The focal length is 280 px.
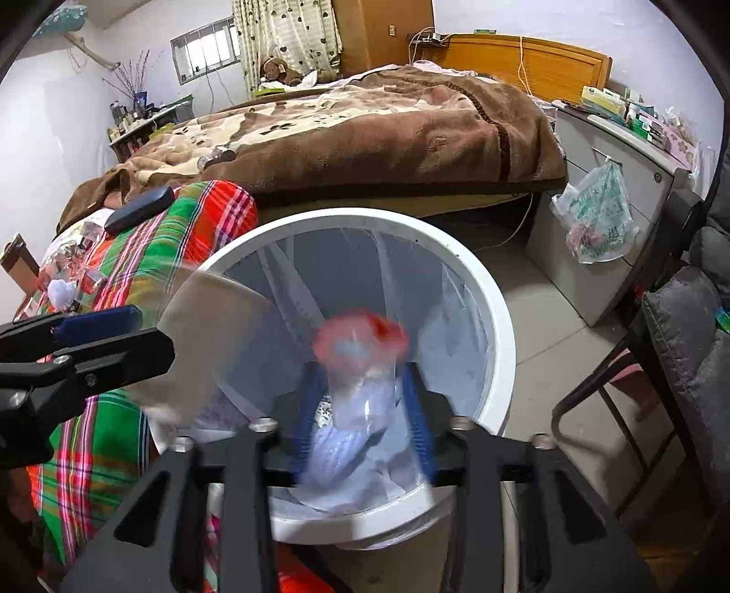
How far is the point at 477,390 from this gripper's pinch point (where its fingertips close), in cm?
6.6

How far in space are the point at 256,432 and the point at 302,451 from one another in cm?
1.4

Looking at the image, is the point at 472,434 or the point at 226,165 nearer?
the point at 472,434

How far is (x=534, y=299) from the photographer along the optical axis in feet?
2.44

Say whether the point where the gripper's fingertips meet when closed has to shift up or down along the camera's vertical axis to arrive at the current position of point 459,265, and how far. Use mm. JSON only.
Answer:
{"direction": "up", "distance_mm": 62}

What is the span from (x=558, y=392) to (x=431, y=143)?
67.9 centimetres

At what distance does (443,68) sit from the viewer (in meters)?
1.10

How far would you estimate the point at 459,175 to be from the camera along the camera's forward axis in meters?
0.59

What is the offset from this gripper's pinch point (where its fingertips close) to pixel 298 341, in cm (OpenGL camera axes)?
(-6.3, -0.4, -16.1)

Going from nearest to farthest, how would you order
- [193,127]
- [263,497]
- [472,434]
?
[263,497]
[472,434]
[193,127]

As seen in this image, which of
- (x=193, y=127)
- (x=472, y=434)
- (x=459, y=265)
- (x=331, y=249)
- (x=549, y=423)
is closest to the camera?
(x=472, y=434)

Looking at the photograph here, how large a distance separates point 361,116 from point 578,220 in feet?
1.99

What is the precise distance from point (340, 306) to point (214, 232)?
0.761 ft

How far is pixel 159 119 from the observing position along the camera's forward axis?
4.859ft

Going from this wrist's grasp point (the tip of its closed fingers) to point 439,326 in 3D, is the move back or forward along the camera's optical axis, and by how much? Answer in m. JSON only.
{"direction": "forward", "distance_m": 0.086}

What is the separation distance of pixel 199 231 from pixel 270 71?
2348 mm

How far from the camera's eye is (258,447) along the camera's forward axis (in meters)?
0.07

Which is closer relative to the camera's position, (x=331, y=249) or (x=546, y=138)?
(x=331, y=249)

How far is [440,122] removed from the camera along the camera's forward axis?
0.57 m

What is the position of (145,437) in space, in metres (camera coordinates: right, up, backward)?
(-0.156, -0.099, -0.145)

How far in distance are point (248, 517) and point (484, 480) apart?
0.178 feet

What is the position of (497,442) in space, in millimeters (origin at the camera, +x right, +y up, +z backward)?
(42, -41, -69)

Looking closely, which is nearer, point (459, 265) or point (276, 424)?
point (276, 424)

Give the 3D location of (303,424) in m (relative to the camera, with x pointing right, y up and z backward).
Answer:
(-0.016, -0.036, -0.077)

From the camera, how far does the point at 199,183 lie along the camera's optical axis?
1.267 ft

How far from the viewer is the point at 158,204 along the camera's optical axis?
31.1 centimetres

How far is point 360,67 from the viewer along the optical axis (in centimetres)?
150.8
